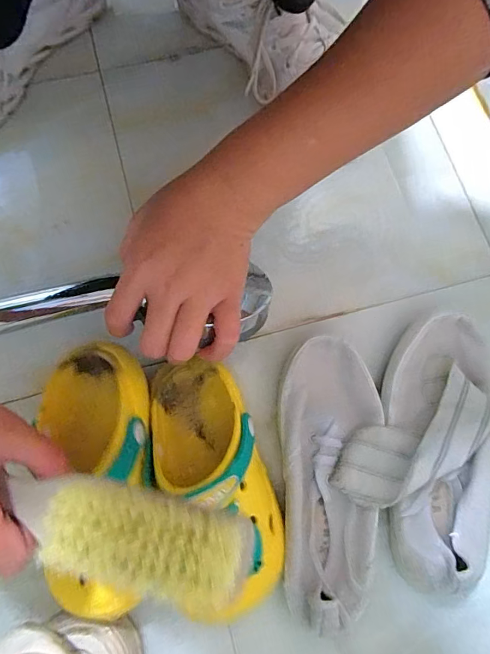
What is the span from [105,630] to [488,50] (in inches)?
15.61

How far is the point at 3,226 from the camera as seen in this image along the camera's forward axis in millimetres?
383

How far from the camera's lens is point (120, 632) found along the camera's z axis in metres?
0.29

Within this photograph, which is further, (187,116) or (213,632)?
(187,116)

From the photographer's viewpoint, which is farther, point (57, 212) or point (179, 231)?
point (57, 212)

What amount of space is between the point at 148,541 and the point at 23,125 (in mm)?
400

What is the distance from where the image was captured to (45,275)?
367mm

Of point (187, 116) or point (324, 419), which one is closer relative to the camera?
point (324, 419)

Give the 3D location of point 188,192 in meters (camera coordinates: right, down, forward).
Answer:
(-0.034, -0.081, 0.262)

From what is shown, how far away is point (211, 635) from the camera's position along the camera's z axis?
0.30m

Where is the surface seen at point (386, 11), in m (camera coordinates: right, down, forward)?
(0.070, -0.156, 0.214)

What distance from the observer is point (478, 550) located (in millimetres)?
301

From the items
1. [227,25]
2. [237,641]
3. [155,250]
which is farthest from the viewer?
[227,25]

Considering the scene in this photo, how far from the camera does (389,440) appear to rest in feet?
1.04

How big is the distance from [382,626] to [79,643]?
0.675 feet

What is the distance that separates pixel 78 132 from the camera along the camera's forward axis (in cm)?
41.2

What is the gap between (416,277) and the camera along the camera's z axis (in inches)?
14.89

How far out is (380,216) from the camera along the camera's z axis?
396 mm

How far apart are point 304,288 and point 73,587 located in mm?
275

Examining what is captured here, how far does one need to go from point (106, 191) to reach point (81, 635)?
0.34 meters

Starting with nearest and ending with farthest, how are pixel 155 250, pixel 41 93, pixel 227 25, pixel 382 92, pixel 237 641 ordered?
1. pixel 382 92
2. pixel 155 250
3. pixel 237 641
4. pixel 227 25
5. pixel 41 93

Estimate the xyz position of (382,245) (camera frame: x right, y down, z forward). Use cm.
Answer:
(12.4, -7.3, 39.0)

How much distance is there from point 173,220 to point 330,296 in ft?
0.55
